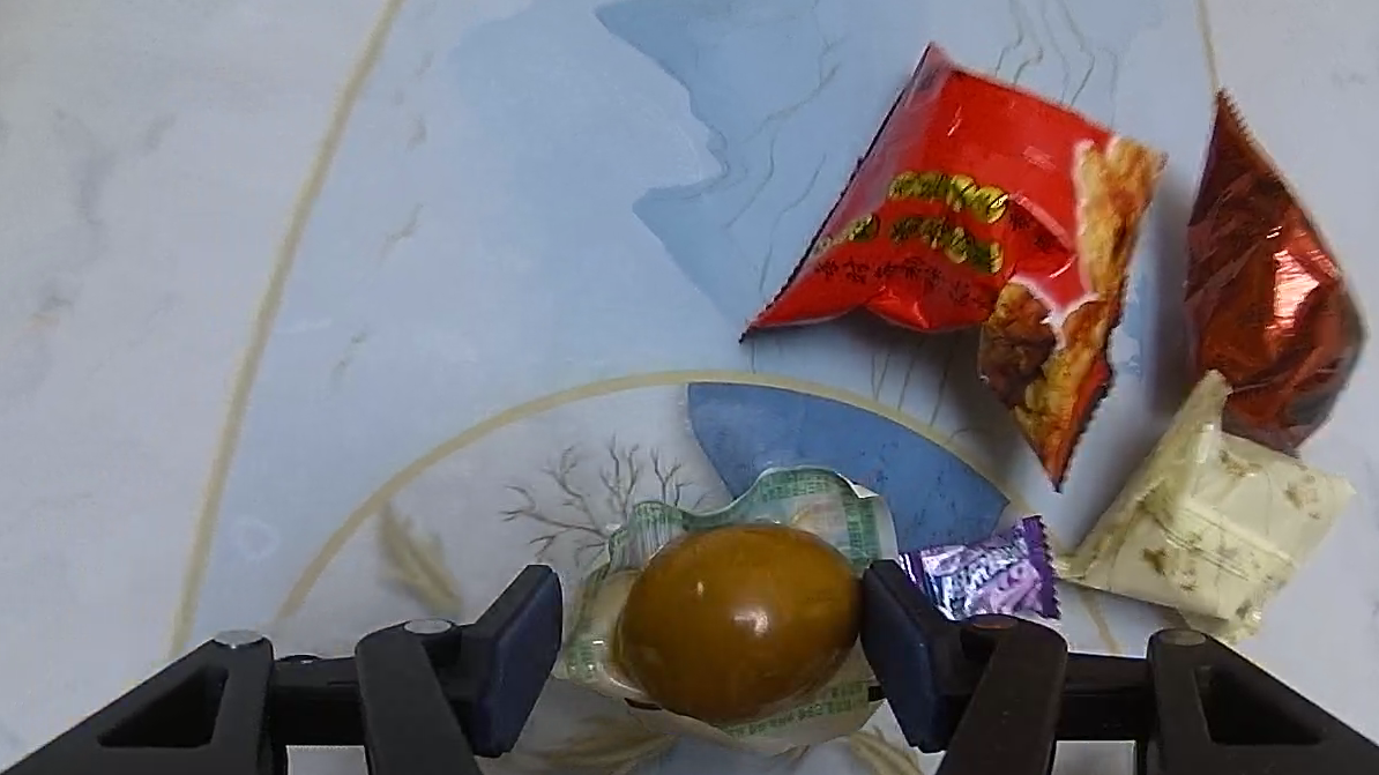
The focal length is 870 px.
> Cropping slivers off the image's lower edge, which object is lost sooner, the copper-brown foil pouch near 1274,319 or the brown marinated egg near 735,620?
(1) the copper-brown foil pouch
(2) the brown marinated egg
2
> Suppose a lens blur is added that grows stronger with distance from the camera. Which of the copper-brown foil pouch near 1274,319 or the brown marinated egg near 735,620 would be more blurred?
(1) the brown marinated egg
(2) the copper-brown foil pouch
2
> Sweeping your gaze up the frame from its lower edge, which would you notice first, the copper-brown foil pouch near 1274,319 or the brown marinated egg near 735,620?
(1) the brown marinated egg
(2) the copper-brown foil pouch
1
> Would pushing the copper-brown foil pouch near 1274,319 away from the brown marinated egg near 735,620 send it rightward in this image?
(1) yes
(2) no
1
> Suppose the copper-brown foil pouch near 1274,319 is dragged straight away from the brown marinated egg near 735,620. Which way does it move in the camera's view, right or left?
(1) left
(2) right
2
